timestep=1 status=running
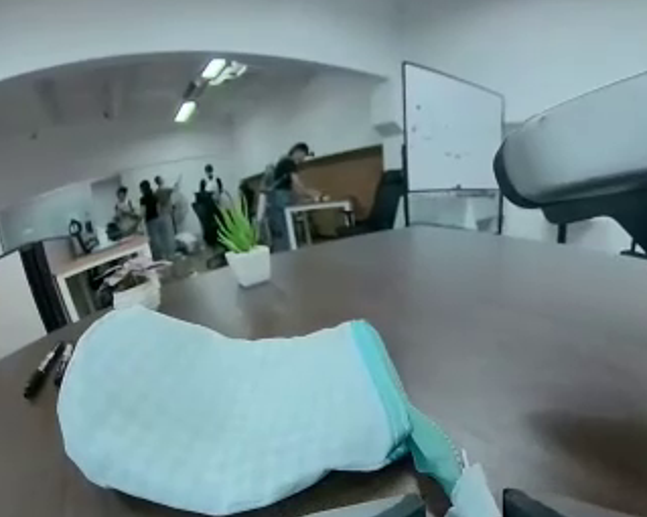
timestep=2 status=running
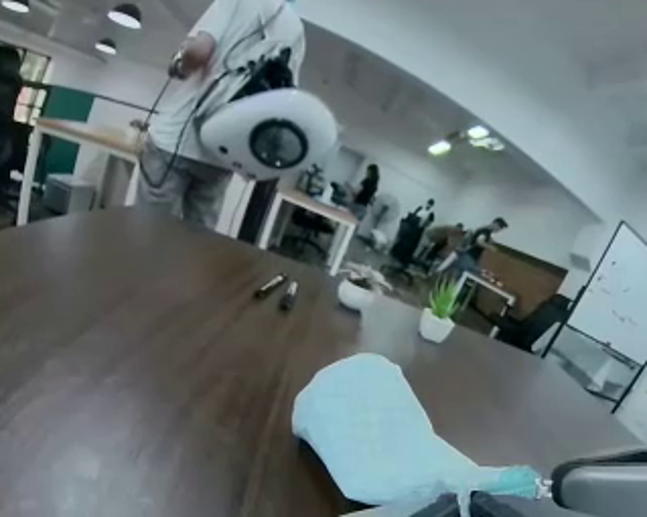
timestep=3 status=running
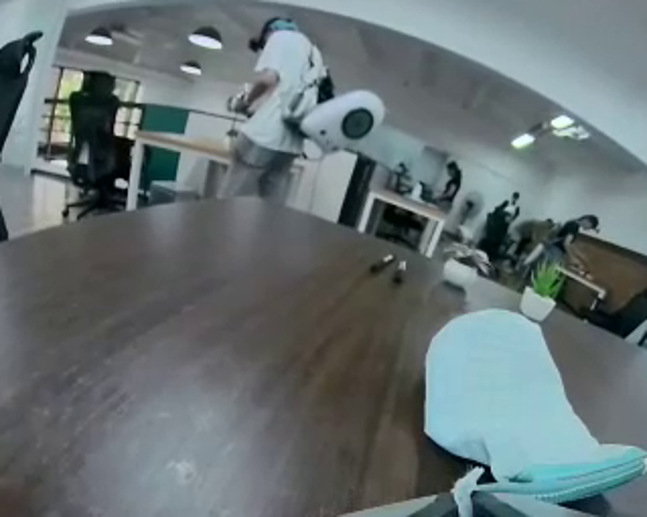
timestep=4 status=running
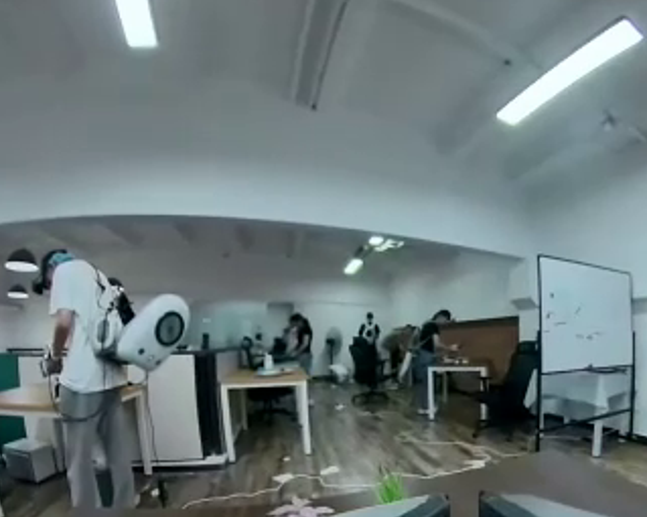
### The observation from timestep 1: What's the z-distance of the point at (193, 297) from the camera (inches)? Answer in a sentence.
From the lens, the point at (193, 297) is about 18.5 inches away.

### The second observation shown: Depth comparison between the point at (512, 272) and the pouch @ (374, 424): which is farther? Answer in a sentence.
Of the two, the point at (512, 272) and the pouch @ (374, 424), the farther is the point at (512, 272).

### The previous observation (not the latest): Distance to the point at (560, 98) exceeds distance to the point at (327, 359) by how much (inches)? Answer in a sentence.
Subtracting the depth of the point at (327, 359) from that of the point at (560, 98) gives 75.5 inches.

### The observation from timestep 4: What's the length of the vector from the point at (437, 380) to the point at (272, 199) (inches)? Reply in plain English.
Straight-line distance, the point at (437, 380) to the point at (272, 199): 141.9 inches.

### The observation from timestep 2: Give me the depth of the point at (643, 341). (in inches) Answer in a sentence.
The camera sees the point at (643, 341) at a depth of 62.1 inches.

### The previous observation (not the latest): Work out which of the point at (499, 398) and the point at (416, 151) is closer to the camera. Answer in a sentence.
Comparing the point at (499, 398) and the point at (416, 151), the smaller distance from the camera belongs to the point at (499, 398).

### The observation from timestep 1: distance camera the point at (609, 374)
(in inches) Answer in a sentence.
Seen from the camera, the point at (609, 374) lies at a depth of 5.0 inches.

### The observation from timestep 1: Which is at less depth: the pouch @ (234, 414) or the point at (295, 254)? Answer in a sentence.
Looking at the pouch @ (234, 414) and the point at (295, 254), the camera sits closer to the pouch @ (234, 414).

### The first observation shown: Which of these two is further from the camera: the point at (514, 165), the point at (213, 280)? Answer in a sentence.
Between the point at (514, 165) and the point at (213, 280), the more distant from the lens is the point at (213, 280).

